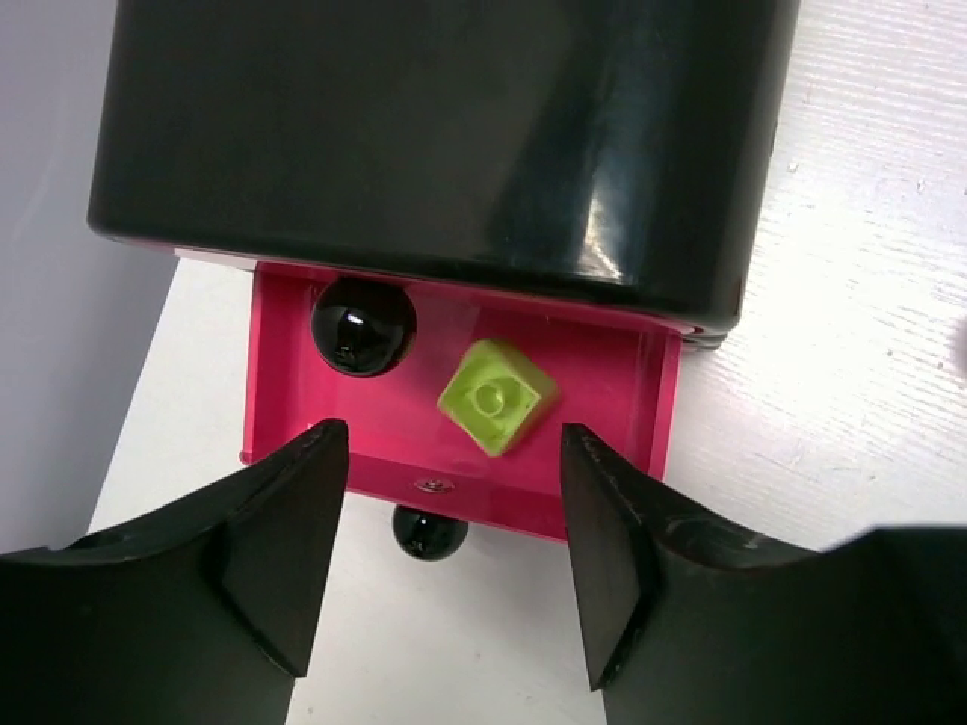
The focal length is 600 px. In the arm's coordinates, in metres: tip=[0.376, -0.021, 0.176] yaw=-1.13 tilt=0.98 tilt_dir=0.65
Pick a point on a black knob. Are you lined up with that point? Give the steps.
Black knob: pixel (364, 320)
Spot straight below the gripper: (525, 425)
Error right in the picture: about -0.029 m
Error up in the picture: about 0.032 m
Picture right, in the arm's axes = (cos(yaw), sin(yaw)) = (cos(-1.13), sin(-1.13)) = (0.427, -0.904)
Picture up, in the arm's axes = (-sin(yaw), cos(yaw)) = (0.904, 0.427)
Move = error right * picture right + error up * picture up = -0.029 * (0.427, -0.904) + 0.032 * (0.904, 0.427) = (0.017, 0.040) m
New position = tip + move = (0.376, -0.021) + (0.017, 0.040) = (0.393, 0.019) m
Distance to move = sqrt(0.017^2 + 0.040^2) = 0.043 m
Lined up (within 0.02 m)? 0.043 >= 0.02, so no
